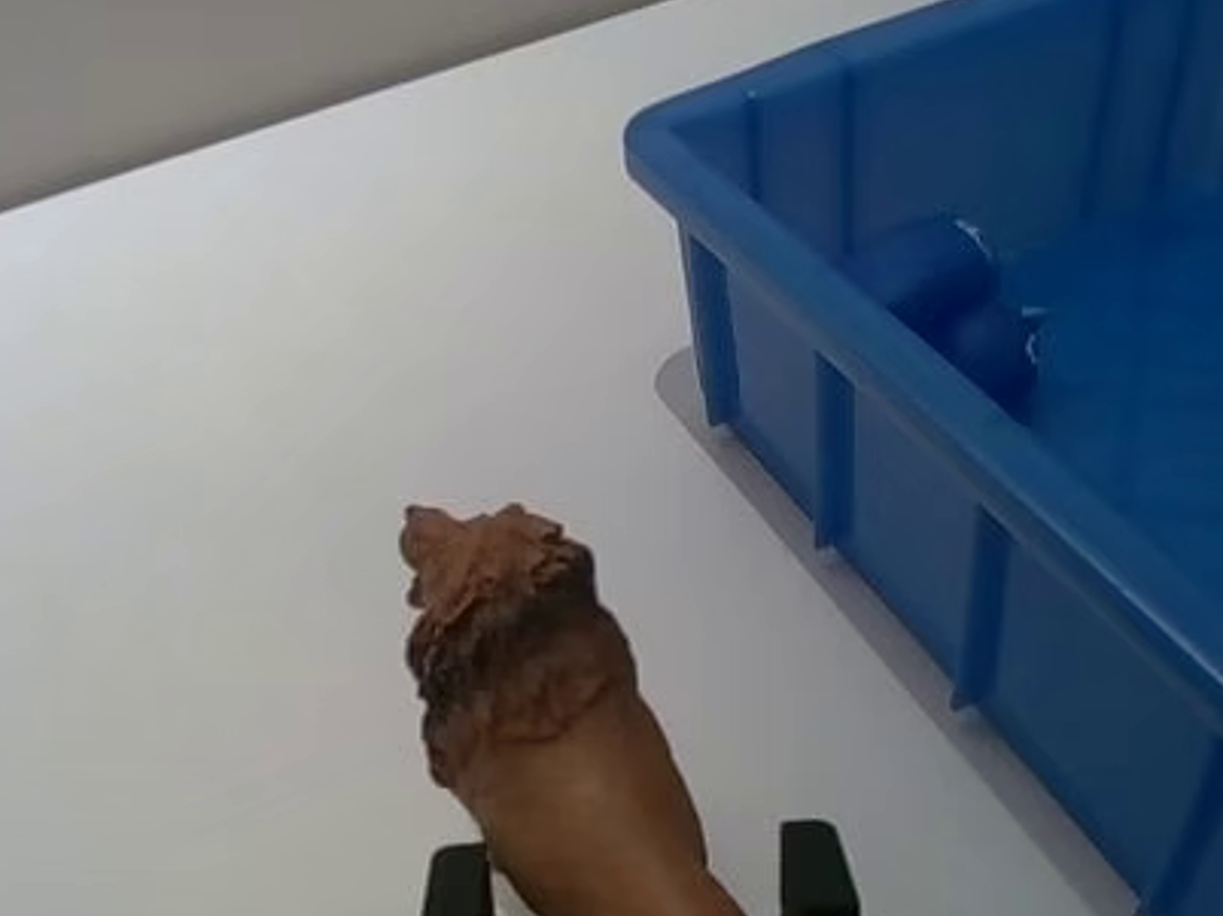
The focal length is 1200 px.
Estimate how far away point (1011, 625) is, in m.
0.188
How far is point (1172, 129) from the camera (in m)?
0.302
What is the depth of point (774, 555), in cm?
25.0
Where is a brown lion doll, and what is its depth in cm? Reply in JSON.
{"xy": [543, 731], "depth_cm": 16.1}
